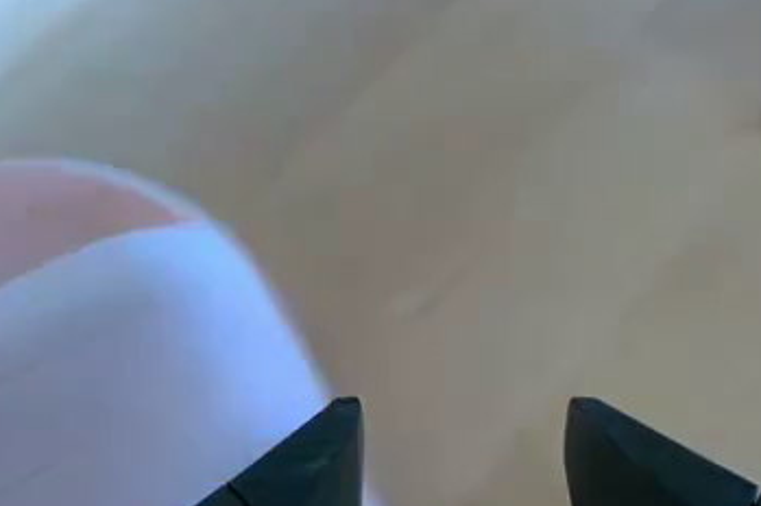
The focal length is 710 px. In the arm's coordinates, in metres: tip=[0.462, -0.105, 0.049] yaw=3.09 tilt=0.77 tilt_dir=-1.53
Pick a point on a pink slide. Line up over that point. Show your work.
Pink slide: pixel (51, 450)
Where the gripper would land: (449, 488)
Offset right in the image ≈ -0.093 m
Offset up in the image ≈ 0.009 m
Image right, in the arm's axes = (cos(yaw), sin(yaw)) = (cos(3.09), sin(3.09)) = (-0.999, 0.052)
Image up, in the arm's axes = (-sin(yaw), cos(yaw)) = (-0.052, -0.999)
Move = offset right · image right + offset up · image up = -0.093 · (-0.999, 0.052) + 0.009 · (-0.052, -0.999) = (0.092, -0.014) m
Goal = tip + move = (0.462, -0.105) + (0.092, -0.014) = (0.554, -0.119) m
Length of the move = √(0.092² + (-0.014)²) = 0.093 m
Lined up before the move (within 0.02 m)? 0.093 ≥ 0.02, so no
